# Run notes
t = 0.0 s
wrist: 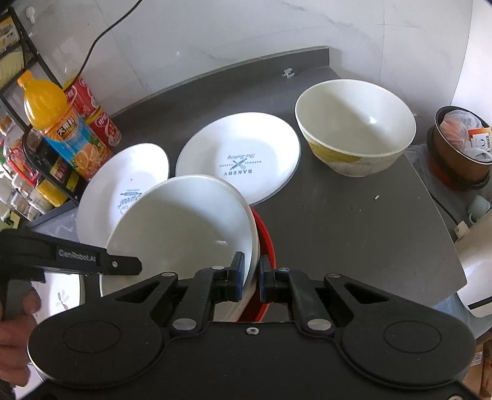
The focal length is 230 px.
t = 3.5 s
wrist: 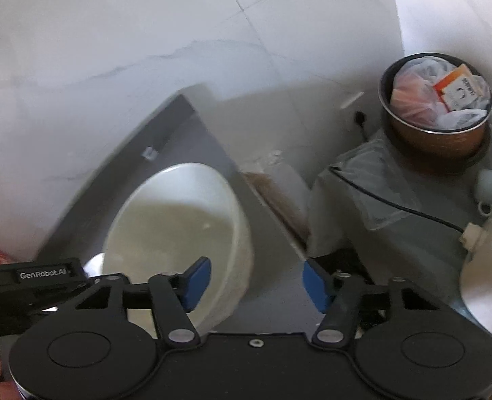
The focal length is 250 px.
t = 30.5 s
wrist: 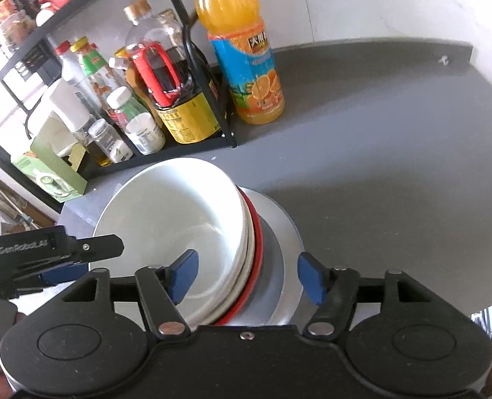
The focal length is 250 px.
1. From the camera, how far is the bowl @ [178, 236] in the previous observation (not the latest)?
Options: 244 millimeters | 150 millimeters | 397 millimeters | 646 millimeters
244 millimeters
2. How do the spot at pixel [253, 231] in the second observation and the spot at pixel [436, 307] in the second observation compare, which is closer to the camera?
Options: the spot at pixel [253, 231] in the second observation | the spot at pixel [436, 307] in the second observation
the spot at pixel [436, 307] in the second observation
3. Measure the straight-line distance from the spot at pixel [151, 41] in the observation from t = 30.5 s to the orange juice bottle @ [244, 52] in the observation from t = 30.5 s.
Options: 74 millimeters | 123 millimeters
123 millimeters
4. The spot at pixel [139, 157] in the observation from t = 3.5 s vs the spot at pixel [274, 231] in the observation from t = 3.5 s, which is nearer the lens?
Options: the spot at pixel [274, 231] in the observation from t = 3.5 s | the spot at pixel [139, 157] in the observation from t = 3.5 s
the spot at pixel [274, 231] in the observation from t = 3.5 s
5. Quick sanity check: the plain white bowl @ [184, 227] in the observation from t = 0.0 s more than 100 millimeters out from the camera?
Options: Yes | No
Yes
